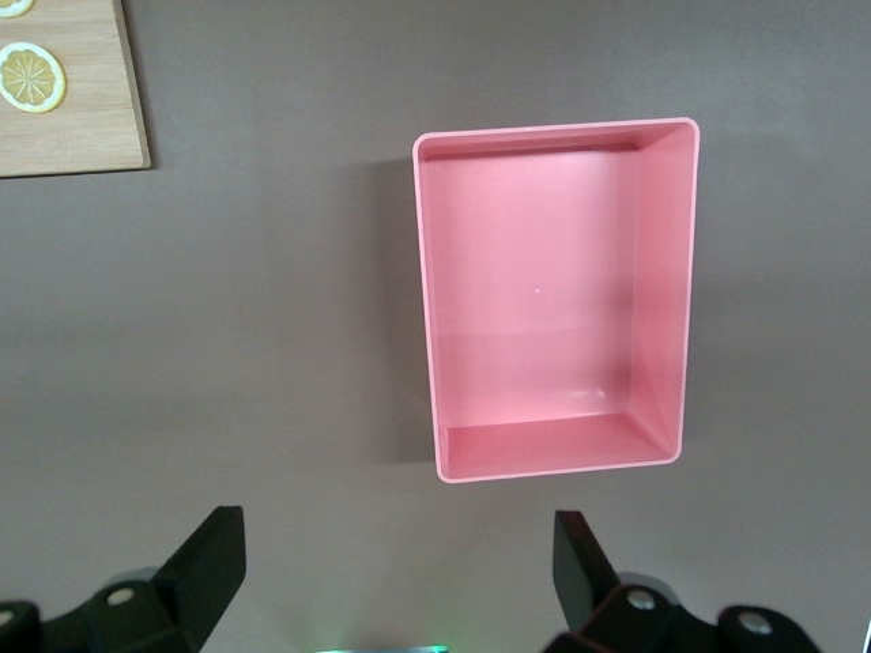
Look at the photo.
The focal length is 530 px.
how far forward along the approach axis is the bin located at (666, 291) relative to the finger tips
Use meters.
Approximately 0.349 meters.
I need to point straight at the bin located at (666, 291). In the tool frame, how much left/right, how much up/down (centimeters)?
The in-plane displacement from the gripper axis to the bin located at (666, 291) amounts to 23.3 centimeters to the right and 5.5 centimeters up.
